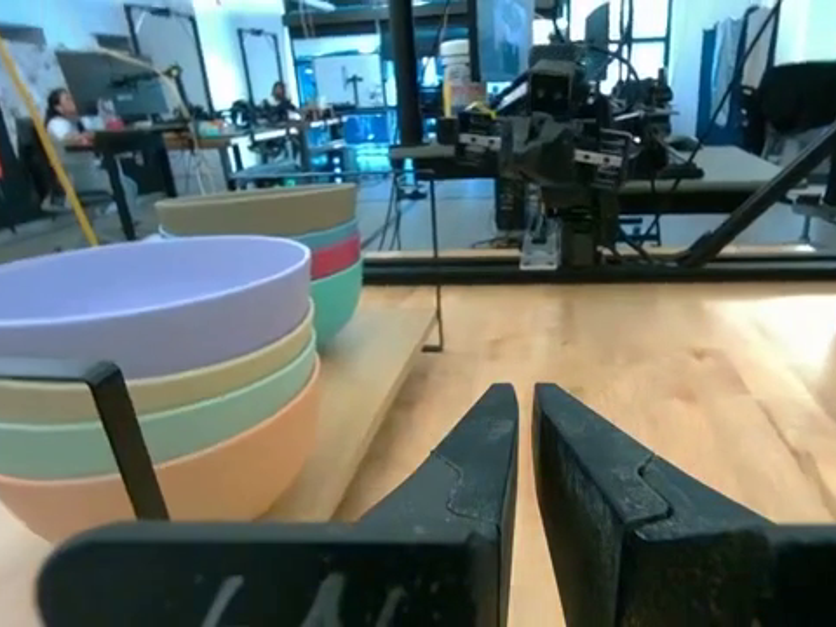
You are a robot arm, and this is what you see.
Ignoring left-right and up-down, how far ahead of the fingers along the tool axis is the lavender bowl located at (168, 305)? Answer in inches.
Looks like 3.4 inches.
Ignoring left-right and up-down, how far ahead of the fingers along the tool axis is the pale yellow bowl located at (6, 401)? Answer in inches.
Looks like 3.0 inches.
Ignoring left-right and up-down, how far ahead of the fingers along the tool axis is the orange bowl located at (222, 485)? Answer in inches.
Looks like 3.8 inches.
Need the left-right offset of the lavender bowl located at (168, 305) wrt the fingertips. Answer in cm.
11.6 centimeters to the left, approximately.
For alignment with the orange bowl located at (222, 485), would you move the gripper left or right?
left
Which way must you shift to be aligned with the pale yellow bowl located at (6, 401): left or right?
Left, that's it.
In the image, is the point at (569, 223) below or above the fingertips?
The point at (569, 223) appears above the fingertips in the image.
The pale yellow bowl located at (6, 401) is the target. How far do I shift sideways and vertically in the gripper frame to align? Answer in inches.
Shift 6.9 inches to the left and 1.5 inches down.
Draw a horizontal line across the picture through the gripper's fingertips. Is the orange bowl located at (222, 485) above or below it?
In the picture, the orange bowl located at (222, 485) is below the gripper's fingertips.
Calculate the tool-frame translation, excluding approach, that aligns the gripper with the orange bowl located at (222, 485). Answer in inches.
To center the orange bowl located at (222, 485) on the tool axis, the gripper moves 4.5 inches to the left and 3.4 inches down.
